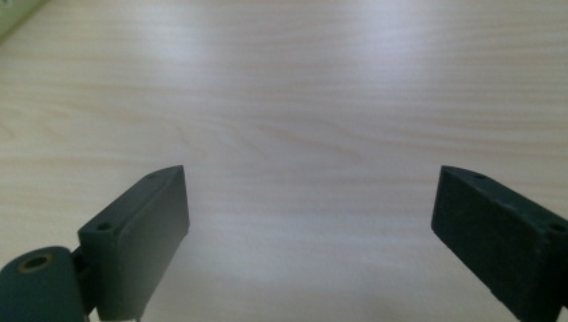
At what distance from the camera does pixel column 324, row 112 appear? 0.196 m
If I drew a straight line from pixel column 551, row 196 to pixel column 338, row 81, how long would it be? 0.140 m
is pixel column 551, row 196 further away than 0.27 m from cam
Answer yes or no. no
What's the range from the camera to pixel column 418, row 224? 0.152 m
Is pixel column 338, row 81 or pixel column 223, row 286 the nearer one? pixel column 223, row 286
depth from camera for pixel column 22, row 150 0.201 m
